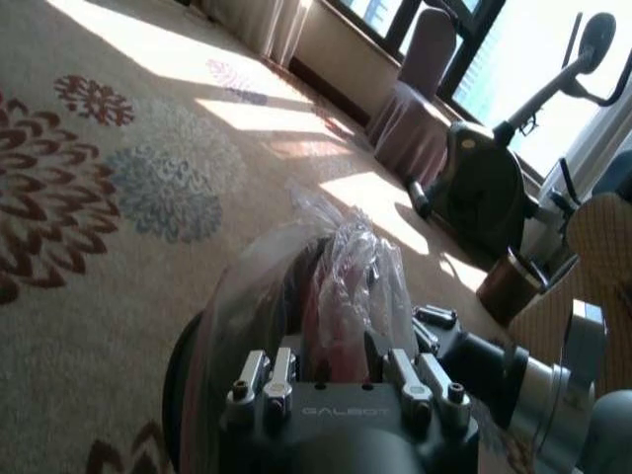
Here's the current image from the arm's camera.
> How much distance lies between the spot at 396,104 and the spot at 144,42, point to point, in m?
1.68
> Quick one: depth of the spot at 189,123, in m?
1.21
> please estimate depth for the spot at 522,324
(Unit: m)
1.45
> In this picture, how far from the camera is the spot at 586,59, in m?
1.85
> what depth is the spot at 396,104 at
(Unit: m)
2.42
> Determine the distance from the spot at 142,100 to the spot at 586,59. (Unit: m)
2.32
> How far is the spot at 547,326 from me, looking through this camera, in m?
1.35
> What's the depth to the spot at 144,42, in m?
1.45
